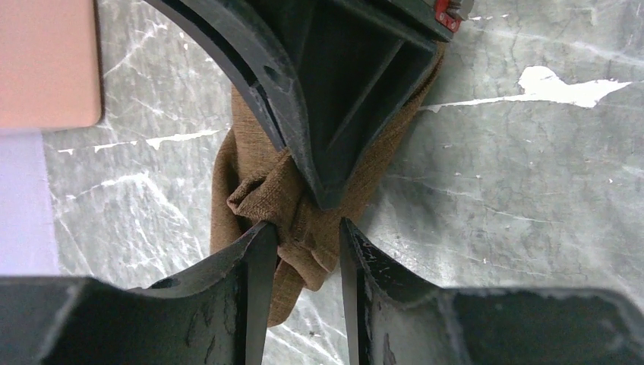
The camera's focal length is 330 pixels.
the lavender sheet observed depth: 0.443 metres
